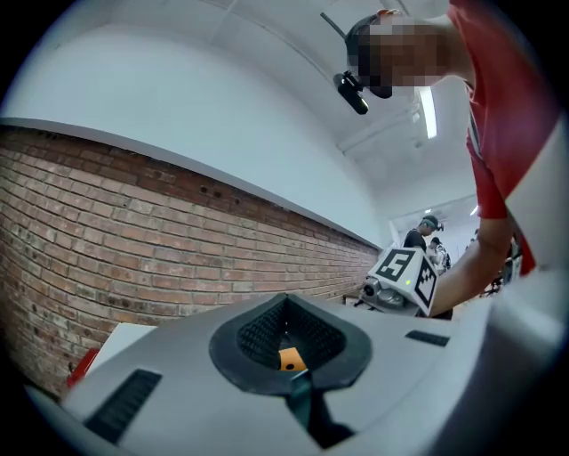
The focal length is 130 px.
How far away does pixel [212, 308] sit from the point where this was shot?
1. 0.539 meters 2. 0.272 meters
1
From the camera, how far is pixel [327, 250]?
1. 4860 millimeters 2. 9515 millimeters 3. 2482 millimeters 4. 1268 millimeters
4
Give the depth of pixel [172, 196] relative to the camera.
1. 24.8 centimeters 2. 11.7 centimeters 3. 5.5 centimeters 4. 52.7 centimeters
4
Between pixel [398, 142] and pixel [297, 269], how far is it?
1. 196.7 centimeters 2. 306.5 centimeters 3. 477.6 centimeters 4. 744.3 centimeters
2
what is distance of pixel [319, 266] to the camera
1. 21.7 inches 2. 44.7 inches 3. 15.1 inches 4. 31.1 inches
2
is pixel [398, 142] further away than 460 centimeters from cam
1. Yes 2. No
2
